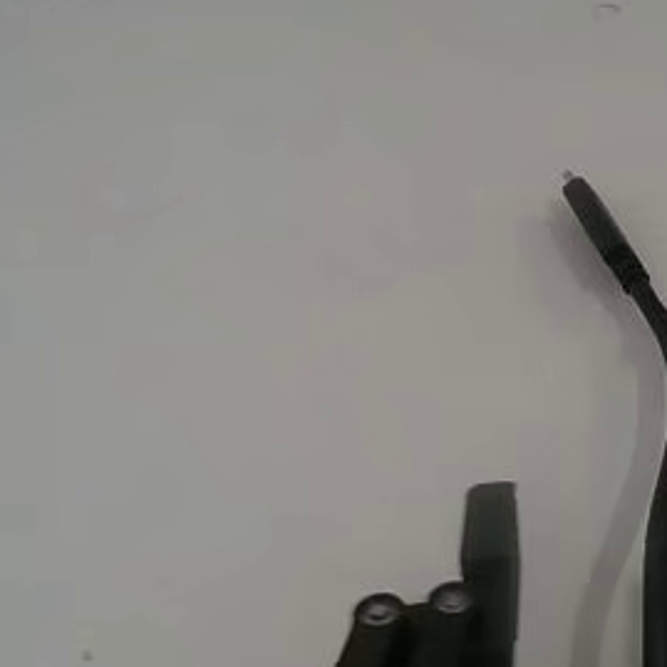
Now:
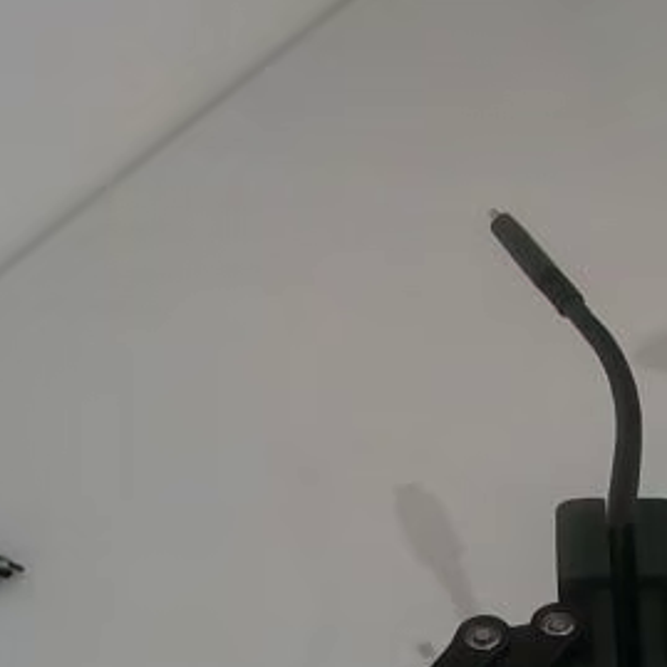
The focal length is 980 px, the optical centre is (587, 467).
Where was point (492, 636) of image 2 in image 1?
on the gripper
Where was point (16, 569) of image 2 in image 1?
out of view
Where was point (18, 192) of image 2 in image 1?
out of view
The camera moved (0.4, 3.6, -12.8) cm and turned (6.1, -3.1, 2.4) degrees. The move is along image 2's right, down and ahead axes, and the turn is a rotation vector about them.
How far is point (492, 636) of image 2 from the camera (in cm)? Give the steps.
Same point in image 1: it moves with the camera, so can't triangulate
Depth by eye ~ 15.1 cm
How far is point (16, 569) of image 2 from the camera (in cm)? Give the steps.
Same point in image 1: out of view, so can't triangulate
Depth by eye ~ 33.3 cm
